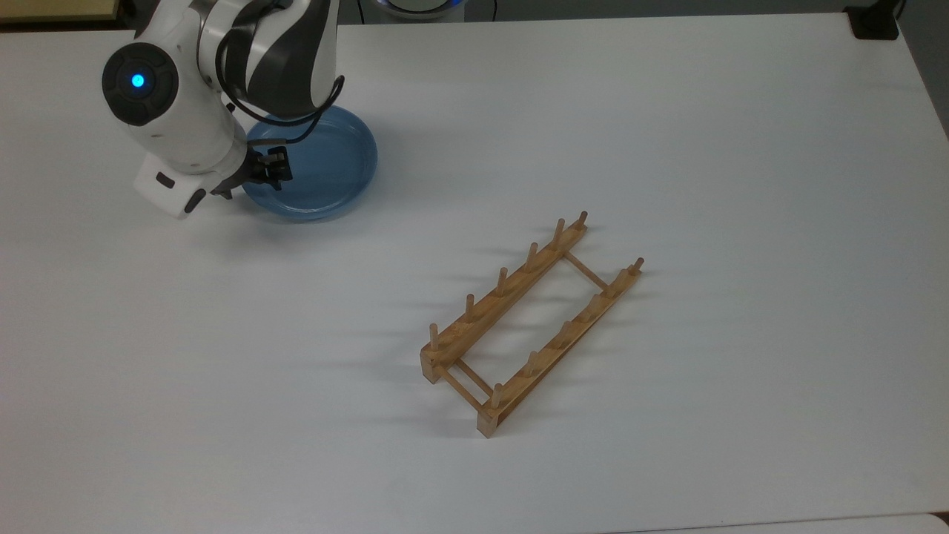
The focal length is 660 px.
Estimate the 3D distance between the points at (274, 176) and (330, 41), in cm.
27.9
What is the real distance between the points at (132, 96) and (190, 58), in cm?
6.6
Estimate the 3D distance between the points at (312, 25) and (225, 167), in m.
0.191
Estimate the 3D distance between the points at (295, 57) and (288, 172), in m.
0.265
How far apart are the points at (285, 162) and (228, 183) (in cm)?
8.1
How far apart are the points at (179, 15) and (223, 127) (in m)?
0.111
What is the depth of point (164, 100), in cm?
57.6
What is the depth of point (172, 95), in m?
0.577
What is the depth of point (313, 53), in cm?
62.7
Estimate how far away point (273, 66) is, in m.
0.618
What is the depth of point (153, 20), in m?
0.615
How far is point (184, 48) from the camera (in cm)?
59.8
